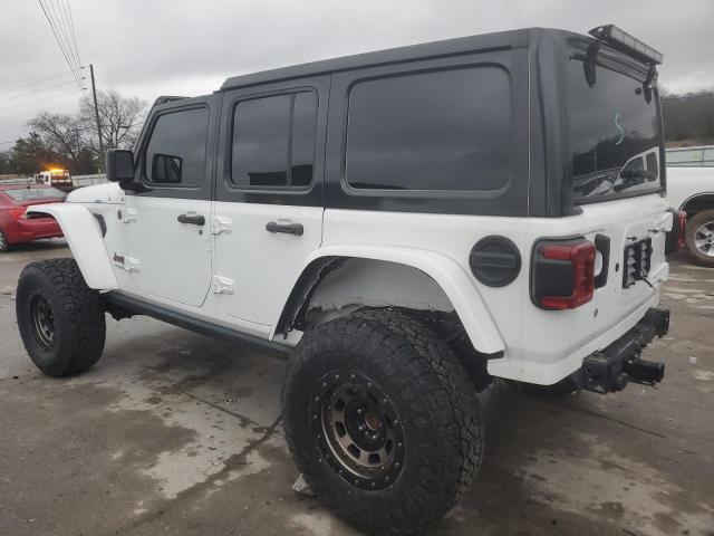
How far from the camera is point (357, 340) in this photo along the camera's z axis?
2248mm

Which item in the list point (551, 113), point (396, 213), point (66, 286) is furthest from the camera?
point (66, 286)

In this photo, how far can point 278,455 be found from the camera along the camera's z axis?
307 centimetres

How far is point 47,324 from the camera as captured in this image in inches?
168

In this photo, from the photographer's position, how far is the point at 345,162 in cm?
257

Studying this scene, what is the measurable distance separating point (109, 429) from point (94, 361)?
1011 mm

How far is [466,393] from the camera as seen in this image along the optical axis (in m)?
2.16

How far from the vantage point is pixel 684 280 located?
7.07 metres

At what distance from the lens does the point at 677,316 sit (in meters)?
5.47

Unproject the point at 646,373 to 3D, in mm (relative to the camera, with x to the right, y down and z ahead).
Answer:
(1295, 472, 2445)

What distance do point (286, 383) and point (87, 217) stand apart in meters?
2.46

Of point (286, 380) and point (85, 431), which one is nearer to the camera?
point (286, 380)

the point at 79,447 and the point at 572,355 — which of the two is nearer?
the point at 572,355

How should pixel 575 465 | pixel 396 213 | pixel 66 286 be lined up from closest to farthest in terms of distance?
pixel 396 213 < pixel 575 465 < pixel 66 286

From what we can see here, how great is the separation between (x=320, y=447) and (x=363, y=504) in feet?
0.99

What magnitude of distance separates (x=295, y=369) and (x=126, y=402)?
76.3 inches

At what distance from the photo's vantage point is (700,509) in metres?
2.54

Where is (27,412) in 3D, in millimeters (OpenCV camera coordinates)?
(-2203, 966, 3652)

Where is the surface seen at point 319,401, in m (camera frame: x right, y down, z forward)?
(-0.17, 0.59, 2.42)

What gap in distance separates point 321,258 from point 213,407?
1.72 meters

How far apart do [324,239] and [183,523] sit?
57.2 inches

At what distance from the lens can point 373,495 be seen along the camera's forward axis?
2.29 metres

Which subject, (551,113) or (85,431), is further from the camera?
(85,431)
